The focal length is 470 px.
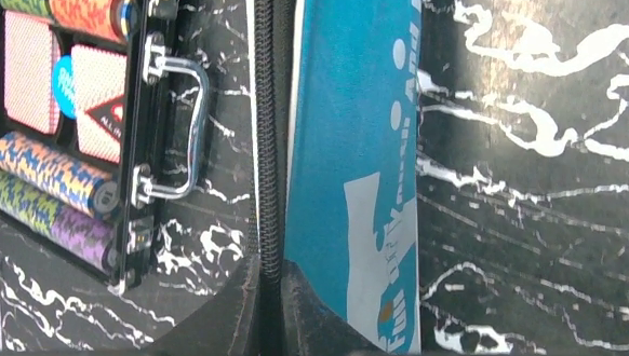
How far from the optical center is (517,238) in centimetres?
26.5

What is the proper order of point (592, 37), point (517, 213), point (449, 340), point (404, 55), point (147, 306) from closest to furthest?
1. point (404, 55)
2. point (592, 37)
3. point (517, 213)
4. point (449, 340)
5. point (147, 306)

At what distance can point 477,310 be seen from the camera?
28.1 centimetres

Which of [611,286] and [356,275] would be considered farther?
[611,286]

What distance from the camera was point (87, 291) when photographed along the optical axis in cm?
45.8

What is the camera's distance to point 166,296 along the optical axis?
40.3 cm

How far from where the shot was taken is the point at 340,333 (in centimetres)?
8.6

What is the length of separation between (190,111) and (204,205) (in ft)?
0.24

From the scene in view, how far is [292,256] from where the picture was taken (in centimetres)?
13.9

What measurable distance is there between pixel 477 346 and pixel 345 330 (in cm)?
22.8

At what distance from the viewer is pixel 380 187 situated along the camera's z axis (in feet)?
0.62

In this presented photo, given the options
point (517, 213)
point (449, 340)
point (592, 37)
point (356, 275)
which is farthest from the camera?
point (449, 340)

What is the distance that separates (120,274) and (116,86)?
0.497 feet

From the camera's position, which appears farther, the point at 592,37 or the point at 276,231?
the point at 592,37

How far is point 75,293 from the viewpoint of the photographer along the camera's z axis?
18.44 inches

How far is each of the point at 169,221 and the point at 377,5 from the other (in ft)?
0.90

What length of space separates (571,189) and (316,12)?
17.8cm

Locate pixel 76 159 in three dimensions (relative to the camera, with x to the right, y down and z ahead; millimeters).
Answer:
(-205, -17, 389)

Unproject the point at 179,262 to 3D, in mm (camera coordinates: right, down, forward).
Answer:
(-115, 72, 389)

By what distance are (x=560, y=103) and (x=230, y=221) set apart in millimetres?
227

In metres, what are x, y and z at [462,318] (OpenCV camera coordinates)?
(0.089, 0.086, 0.285)

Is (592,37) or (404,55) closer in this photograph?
(404,55)

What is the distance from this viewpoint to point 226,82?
1.106 ft
